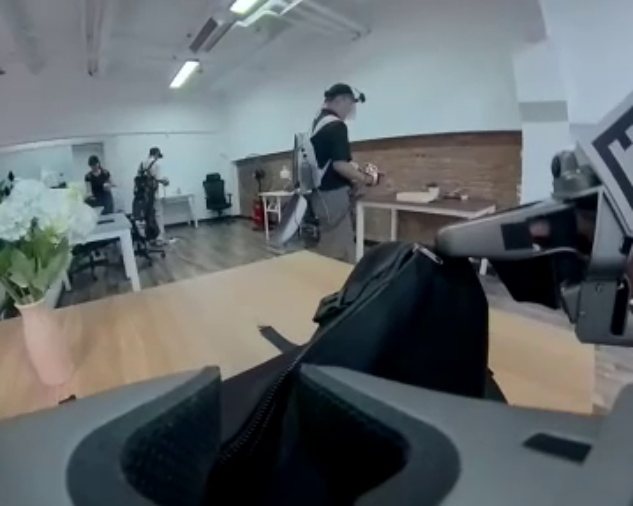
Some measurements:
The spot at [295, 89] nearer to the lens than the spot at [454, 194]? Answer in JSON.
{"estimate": false}

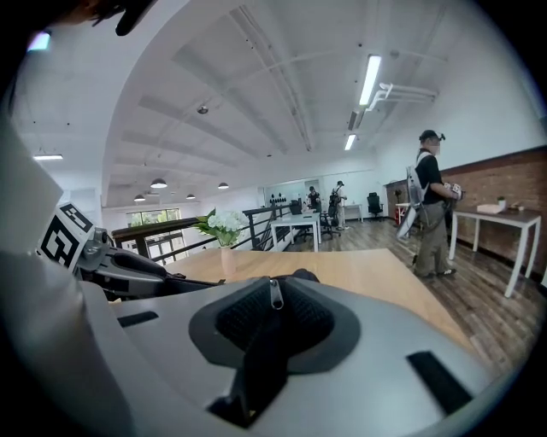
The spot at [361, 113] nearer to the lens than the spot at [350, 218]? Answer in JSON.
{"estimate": true}

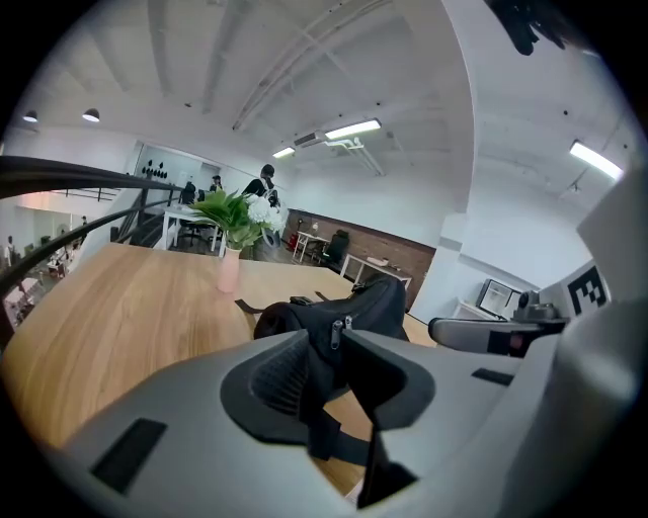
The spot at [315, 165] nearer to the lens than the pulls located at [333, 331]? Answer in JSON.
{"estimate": false}

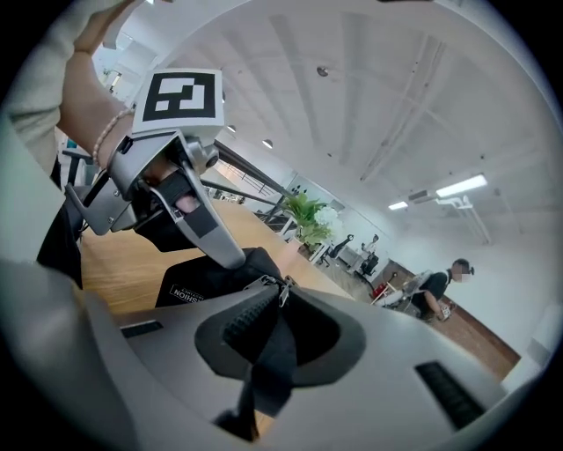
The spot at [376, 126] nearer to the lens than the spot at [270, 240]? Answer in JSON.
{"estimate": false}

